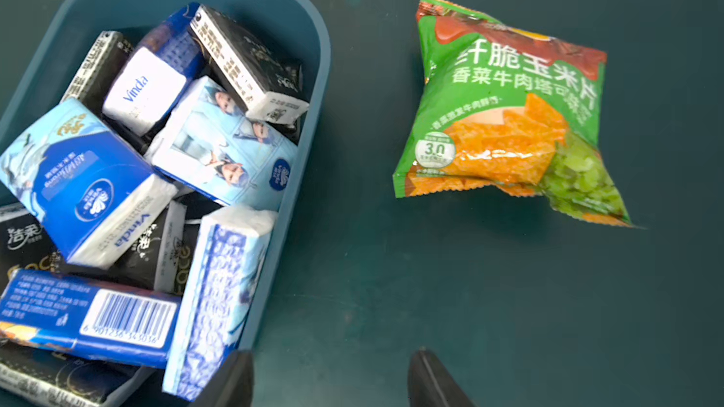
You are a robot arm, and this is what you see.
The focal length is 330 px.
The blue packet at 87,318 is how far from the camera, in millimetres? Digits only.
161

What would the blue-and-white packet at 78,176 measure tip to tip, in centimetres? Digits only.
8

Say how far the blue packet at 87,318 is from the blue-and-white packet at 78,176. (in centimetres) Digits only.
7

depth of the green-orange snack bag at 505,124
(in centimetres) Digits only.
18

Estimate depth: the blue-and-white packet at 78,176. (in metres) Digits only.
0.16

